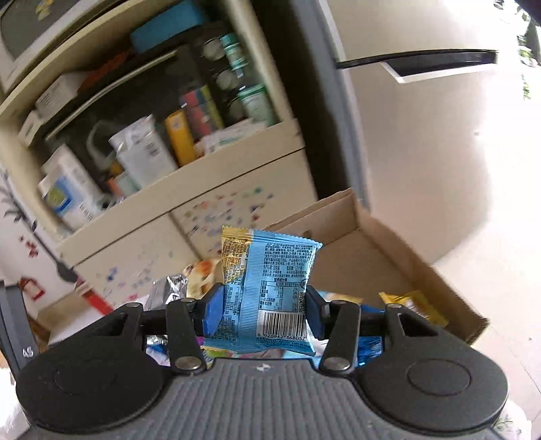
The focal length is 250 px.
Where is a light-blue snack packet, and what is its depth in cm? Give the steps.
Pixel: (267, 268)
Edge pixels: (259, 351), (275, 233)
Size in pixels = sqrt((275 - 259)^2 + (351 - 233)^2) = 119 px
Physical size: about 6.5 cm
Depth = focal length * physical size / size in pixels = 250 * 6.5 / 119 = 13.7 cm
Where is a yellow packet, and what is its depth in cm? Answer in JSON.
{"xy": [423, 304], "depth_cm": 25.4}
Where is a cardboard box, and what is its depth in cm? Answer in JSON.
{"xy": [363, 260], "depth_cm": 35.8}
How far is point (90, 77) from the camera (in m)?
0.359
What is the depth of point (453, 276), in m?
0.542
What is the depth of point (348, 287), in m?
0.334
